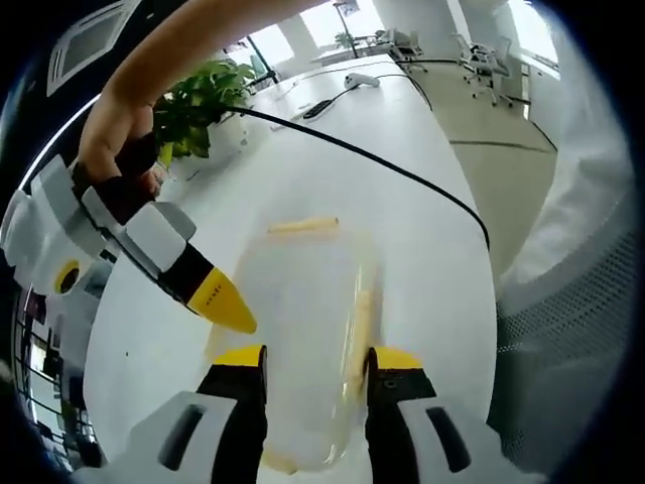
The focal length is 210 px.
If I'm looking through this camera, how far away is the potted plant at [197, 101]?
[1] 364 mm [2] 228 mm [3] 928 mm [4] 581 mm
1
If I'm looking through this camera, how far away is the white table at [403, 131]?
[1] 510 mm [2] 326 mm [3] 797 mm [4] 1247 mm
2
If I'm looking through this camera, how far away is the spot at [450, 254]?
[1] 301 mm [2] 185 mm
2
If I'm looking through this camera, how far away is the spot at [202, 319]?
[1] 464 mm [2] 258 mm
2
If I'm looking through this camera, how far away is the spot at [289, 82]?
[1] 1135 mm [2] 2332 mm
1
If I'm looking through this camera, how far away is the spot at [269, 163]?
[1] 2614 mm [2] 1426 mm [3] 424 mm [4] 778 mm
3
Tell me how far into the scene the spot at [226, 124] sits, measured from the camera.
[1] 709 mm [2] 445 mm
2
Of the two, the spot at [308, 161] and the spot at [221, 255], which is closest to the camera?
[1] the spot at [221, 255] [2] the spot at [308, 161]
1
